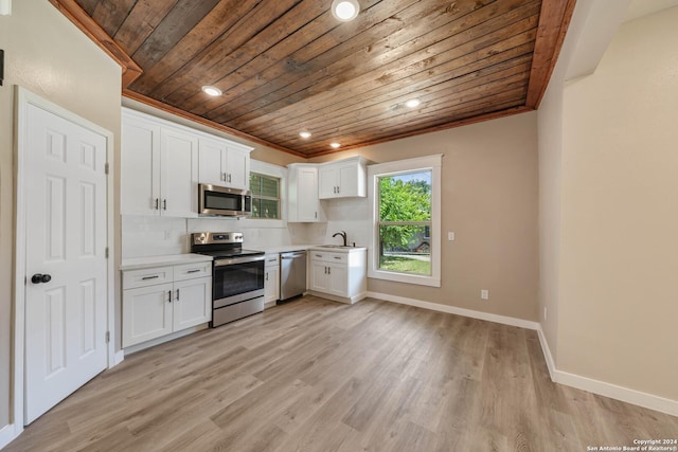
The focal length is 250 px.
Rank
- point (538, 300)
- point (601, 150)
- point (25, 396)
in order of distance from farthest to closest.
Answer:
point (538, 300) > point (601, 150) > point (25, 396)

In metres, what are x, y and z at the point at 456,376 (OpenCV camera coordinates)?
(0.98, 1.26, 2.12)

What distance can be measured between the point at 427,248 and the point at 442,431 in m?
2.64

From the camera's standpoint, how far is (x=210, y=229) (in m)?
3.59

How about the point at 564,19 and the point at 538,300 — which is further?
the point at 538,300

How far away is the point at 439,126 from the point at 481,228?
156 cm

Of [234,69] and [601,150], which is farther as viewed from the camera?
[234,69]

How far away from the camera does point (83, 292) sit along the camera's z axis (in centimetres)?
196

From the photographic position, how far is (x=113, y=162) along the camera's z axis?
223cm

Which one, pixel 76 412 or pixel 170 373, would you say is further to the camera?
pixel 170 373

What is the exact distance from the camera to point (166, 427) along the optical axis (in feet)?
5.16

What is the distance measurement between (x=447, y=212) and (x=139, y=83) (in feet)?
13.1

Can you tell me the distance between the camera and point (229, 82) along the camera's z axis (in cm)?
256

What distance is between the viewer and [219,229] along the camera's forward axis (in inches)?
146

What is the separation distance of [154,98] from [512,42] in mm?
3637

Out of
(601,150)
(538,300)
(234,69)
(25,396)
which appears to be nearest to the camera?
(25,396)

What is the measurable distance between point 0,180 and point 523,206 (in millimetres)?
4471

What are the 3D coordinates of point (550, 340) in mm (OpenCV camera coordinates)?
(1918, 1039, 2299)

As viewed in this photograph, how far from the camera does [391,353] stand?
8.23 feet

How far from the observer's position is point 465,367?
7.34ft

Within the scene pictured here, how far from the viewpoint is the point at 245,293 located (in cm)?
336

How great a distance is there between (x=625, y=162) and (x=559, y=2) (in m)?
1.17

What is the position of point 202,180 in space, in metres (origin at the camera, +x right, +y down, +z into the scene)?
(-1.75, -0.59, 3.26)
